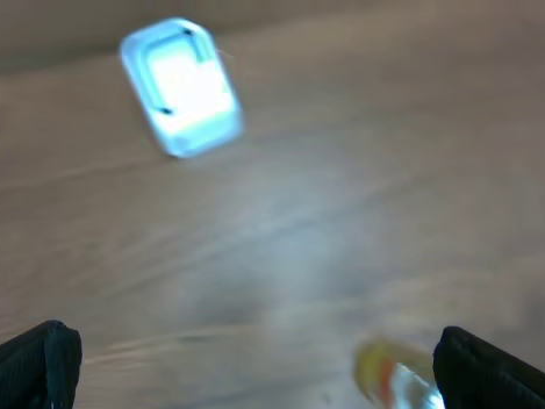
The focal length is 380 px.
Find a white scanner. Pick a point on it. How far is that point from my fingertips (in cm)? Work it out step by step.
Where the fingertips would meet: pixel (249, 343), depth: about 9.5 cm
White scanner: pixel (180, 86), depth: about 40.9 cm
Ahead = object depth - fingertip depth = 40.9 - 9.5 = 31.4 cm
Right of the fingertips: about -7.8 cm
Down from the fingertips: about -16.8 cm
Distance = sqrt(ahead^2 + right^2 + down^2) = sqrt(31.4^2 + (-7.8)^2 + (-16.8)^2) = 36.5 cm
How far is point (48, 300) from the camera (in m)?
0.428
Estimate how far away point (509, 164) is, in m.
0.461
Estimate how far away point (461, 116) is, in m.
0.477
